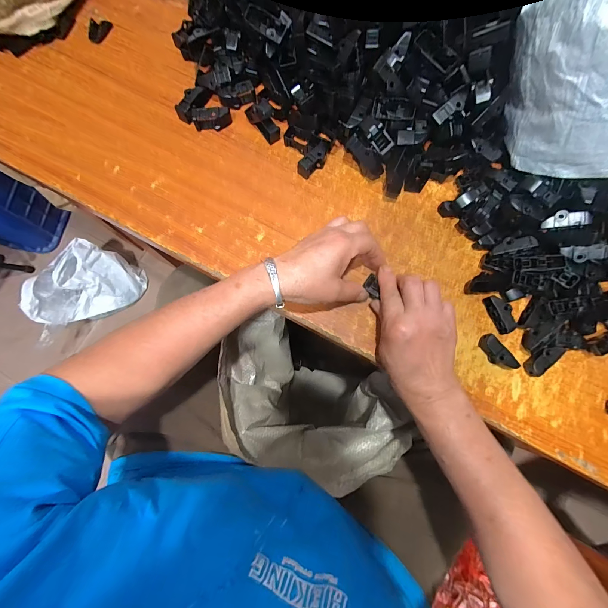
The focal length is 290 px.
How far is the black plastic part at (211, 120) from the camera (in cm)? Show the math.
Opposite edges: (191, 120), (231, 118)
Physical span ≈ 5.5 cm
Span in the image = √((231 − 191)² + (120 − 118)²) = 40 px
Depth = focal length × physical span / span in the image = 290 × 5.5 / 40 = 39.9 cm
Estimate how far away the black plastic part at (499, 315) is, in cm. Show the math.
Opposite edges: (492, 295), (510, 332)
Physical span ≈ 4.9 cm
Span in the image = √((510 − 492)² + (332 − 295)²) = 41 px
Depth = focal length × physical span / span in the image = 290 × 4.9 / 41 = 34.7 cm
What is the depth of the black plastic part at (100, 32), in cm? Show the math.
Opposite edges: (100, 20), (100, 44)
Physical span ≈ 3.5 cm
Span in the image = 44 − 20 = 24 px
Depth = focal length × physical span / span in the image = 290 × 3.5 / 24 = 42.3 cm
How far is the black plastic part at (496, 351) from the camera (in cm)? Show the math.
Opposite edges: (482, 335), (512, 369)
Physical span ≈ 5.2 cm
Span in the image = √((512 − 482)² + (369 − 335)²) = 45 px
Depth = focal length × physical span / span in the image = 290 × 5.2 / 45 = 33.5 cm
